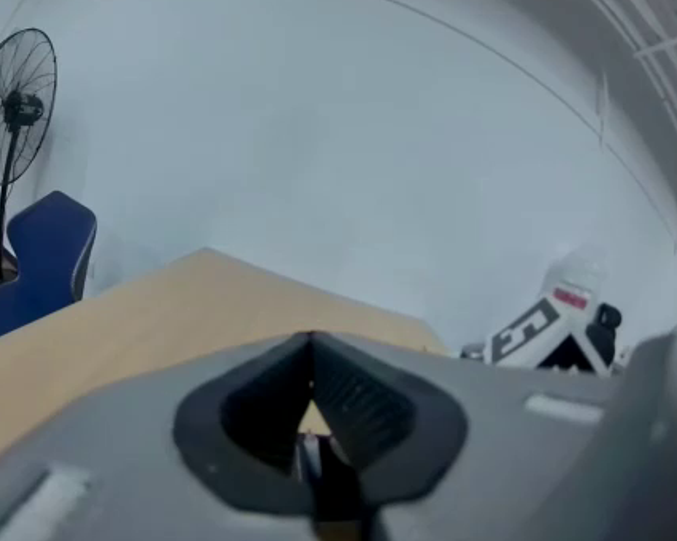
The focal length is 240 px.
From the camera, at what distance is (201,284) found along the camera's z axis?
23.39 inches

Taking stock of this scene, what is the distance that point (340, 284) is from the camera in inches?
38.18

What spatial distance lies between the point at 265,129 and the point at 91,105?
2.982ft

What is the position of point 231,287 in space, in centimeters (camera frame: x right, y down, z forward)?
(-30.6, 5.7, 66.3)

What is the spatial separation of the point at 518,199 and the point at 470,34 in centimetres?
82.0

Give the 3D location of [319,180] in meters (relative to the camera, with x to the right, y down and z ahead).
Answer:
(-0.066, -0.333, 0.846)

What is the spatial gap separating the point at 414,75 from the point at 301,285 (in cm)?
97.4

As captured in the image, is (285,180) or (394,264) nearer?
(285,180)

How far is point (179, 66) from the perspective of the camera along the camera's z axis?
2.036 feet

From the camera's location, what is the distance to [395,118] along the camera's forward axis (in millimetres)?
817

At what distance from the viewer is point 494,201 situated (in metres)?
0.969

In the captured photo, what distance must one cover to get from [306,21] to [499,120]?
96.0 cm

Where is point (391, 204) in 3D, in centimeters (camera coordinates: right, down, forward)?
(20.8, -25.0, 90.8)

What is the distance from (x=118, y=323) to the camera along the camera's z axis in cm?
32.1

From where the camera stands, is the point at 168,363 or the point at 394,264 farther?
the point at 394,264

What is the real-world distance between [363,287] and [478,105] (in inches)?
36.97

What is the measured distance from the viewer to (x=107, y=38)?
481mm

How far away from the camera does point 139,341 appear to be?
1.058 feet

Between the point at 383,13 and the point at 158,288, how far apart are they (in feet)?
4.357

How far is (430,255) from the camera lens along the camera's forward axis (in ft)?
3.249
